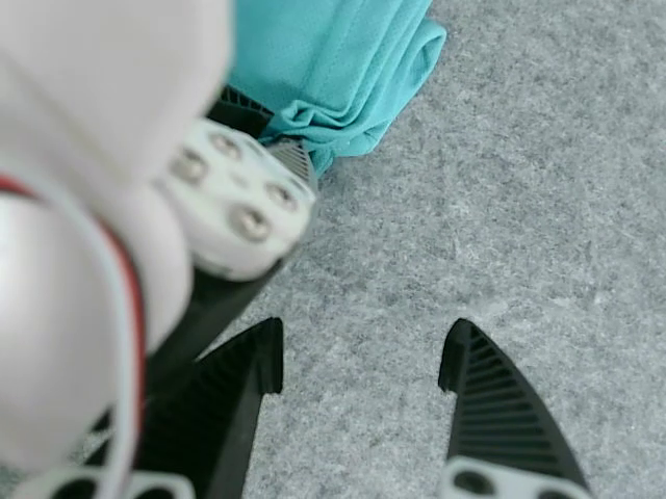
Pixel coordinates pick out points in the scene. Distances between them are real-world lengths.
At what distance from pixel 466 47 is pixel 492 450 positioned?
0.178 m

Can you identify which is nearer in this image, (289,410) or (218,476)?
(218,476)

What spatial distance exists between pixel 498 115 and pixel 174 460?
0.612 feet

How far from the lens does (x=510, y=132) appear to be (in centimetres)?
20.8

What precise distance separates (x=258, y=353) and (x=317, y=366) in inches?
3.35

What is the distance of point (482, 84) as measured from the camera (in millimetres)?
207

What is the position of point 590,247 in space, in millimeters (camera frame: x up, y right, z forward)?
(1, 112, 210)

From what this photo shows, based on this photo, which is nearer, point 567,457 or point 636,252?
point 567,457

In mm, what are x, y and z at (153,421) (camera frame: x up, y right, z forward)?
(-32, -34, 87)

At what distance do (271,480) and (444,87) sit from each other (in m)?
0.180

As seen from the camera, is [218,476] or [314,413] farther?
[314,413]

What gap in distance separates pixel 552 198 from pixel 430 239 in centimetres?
5.9

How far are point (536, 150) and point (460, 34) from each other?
0.061 m

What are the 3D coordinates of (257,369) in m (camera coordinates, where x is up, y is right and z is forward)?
(-0.028, -0.019, 0.111)

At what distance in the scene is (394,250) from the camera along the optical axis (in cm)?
19.8

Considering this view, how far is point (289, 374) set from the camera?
0.629ft

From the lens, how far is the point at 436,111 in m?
0.204

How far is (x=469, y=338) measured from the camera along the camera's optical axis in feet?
0.381

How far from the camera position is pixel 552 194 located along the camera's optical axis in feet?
0.684

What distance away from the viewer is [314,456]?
0.632ft

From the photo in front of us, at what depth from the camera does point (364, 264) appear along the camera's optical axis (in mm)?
197
